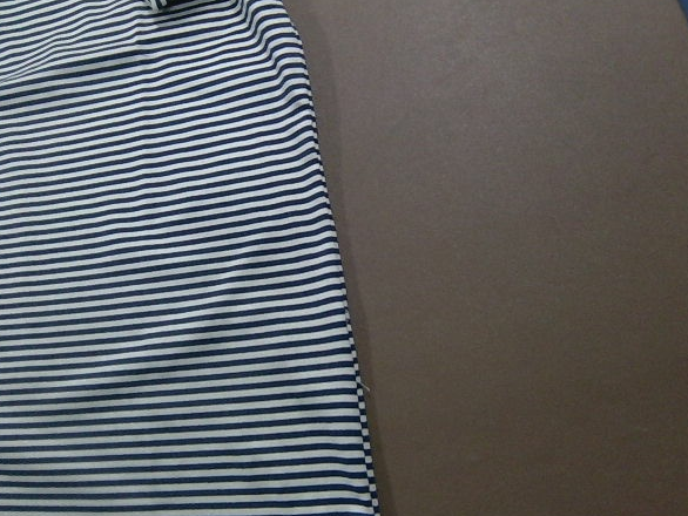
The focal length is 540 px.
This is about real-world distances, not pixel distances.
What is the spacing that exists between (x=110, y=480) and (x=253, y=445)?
0.08 meters

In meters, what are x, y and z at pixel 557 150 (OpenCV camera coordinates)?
(0.106, -0.054, 0.272)

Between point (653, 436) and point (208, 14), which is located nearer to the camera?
point (653, 436)

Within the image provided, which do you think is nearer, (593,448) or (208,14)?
(593,448)

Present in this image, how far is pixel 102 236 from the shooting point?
1.026 ft

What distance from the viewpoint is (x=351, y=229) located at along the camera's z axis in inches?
11.25

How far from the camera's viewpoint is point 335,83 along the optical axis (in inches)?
12.10

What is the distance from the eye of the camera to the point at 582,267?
0.844 feet

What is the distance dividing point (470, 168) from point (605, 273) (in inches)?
3.24

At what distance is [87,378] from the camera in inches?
11.55

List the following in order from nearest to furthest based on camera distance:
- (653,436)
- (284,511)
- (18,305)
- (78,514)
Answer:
(653,436)
(284,511)
(78,514)
(18,305)

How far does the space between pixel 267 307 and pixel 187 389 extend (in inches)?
2.36

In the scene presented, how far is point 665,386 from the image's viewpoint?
23.9cm

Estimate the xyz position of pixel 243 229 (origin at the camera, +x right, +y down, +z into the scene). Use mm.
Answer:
(-55, -16, 296)

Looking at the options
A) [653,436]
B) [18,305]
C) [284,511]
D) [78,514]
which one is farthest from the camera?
[18,305]

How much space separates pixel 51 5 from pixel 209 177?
18.0 centimetres

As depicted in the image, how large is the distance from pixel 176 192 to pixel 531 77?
7.96 inches

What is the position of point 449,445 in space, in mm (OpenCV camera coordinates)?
(49, 87, 252)

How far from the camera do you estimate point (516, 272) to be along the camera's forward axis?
0.26 m

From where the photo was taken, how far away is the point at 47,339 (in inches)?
12.00

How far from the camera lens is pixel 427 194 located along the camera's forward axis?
11.08 inches

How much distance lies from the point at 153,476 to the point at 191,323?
3.15 inches
